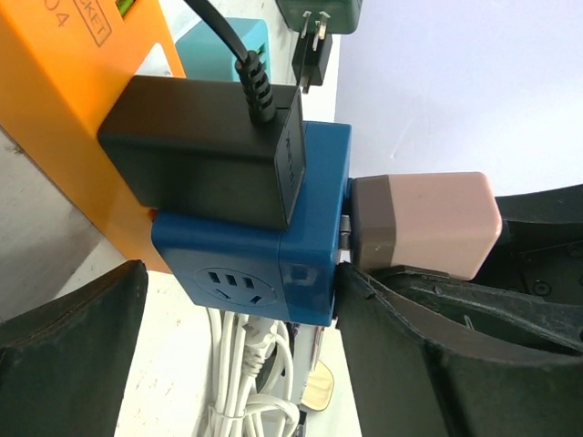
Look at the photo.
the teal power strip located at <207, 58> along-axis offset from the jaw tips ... 9.3 cm.
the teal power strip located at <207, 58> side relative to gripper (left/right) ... Left.
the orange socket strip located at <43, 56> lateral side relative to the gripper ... Left.
